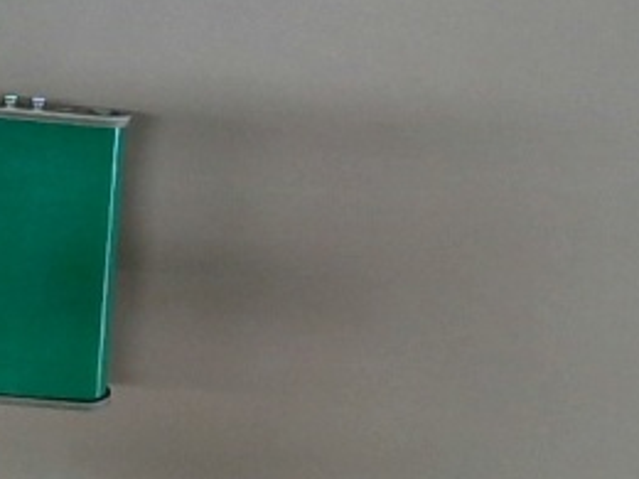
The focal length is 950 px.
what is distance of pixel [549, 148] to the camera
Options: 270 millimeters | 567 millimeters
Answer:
567 millimeters
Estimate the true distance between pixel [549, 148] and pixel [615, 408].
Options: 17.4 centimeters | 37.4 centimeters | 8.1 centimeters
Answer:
17.4 centimeters
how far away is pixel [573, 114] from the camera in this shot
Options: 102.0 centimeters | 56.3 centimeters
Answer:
56.3 centimeters
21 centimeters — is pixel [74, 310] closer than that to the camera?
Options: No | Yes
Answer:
No
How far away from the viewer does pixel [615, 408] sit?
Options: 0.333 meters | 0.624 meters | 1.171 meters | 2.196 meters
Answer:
0.624 meters
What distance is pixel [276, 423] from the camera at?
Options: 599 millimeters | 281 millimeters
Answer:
599 millimeters
